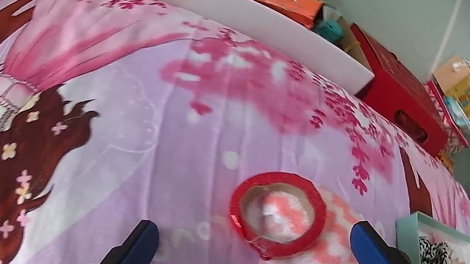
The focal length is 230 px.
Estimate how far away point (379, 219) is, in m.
0.202
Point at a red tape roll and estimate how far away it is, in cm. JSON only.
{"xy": [269, 250], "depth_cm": 11.6}
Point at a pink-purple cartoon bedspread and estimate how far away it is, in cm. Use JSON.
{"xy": [105, 110], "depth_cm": 13.1}
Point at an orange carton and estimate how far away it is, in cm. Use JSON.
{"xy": [298, 6], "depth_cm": 25.5}
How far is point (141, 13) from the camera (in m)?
0.201
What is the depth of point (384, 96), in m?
0.384
